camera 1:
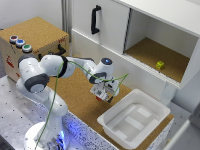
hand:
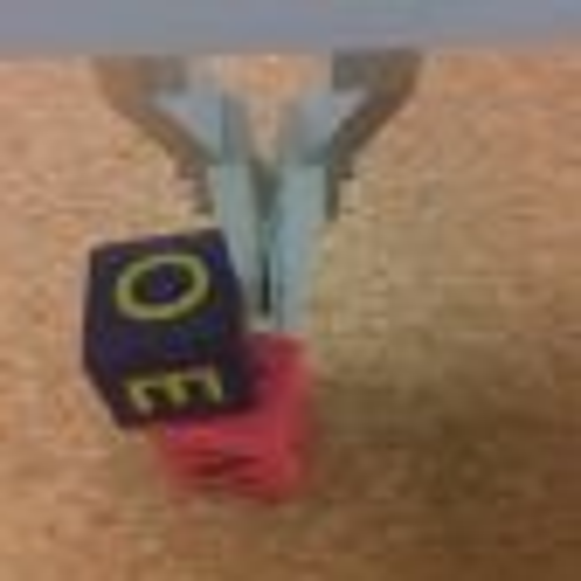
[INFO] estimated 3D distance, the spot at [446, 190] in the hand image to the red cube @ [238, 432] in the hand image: 140 millimetres
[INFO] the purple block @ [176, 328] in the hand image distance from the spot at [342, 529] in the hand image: 81 millimetres
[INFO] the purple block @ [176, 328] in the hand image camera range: 155 millimetres
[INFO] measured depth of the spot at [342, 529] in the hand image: 199 millimetres
